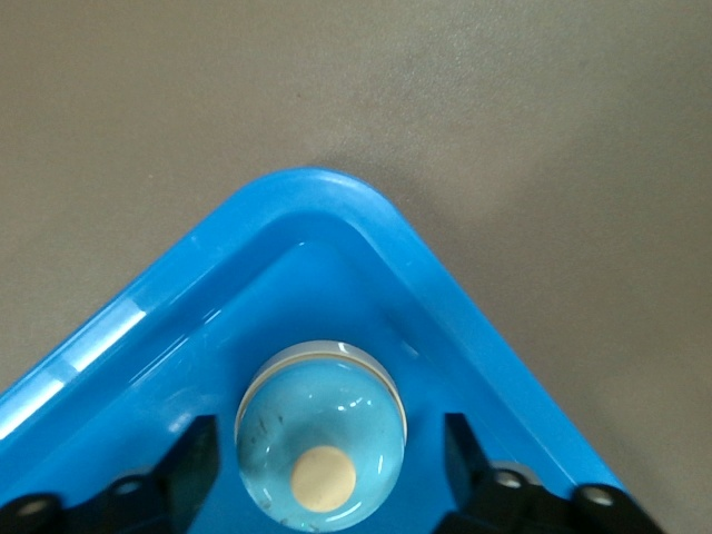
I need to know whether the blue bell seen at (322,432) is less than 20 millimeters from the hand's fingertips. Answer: no
